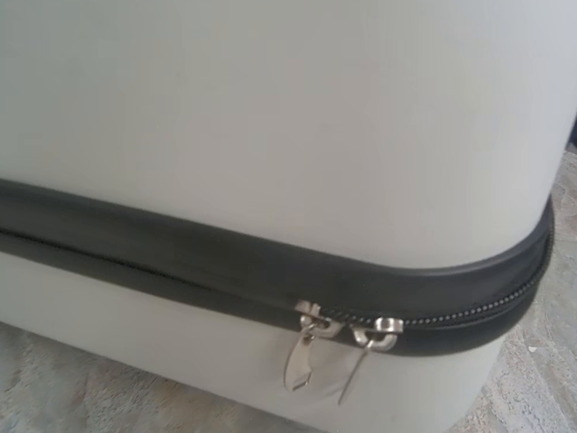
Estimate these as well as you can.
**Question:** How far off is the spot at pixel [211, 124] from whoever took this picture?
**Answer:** about 9.2cm

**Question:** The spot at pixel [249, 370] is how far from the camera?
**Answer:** about 16.5cm

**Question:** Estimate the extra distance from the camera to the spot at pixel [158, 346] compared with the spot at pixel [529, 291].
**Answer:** about 7.1cm

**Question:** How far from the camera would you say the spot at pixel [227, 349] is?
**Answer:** about 16.0cm

